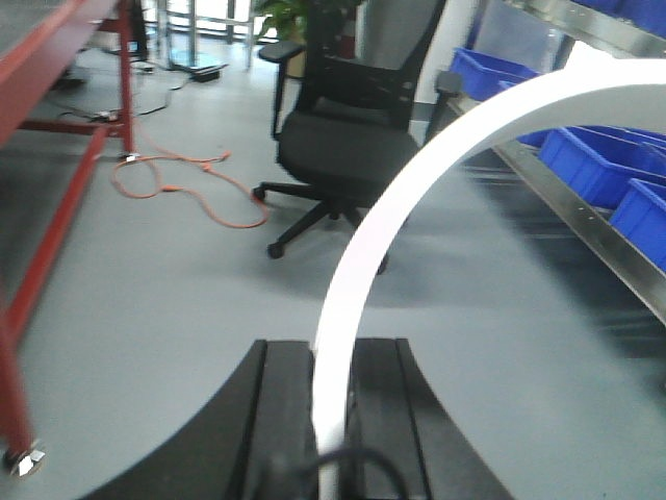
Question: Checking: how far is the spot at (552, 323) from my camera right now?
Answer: Roughly 177 cm.

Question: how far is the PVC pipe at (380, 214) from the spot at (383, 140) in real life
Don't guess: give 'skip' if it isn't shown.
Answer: Roughly 172 cm.

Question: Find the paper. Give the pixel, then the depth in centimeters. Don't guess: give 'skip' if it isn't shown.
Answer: skip

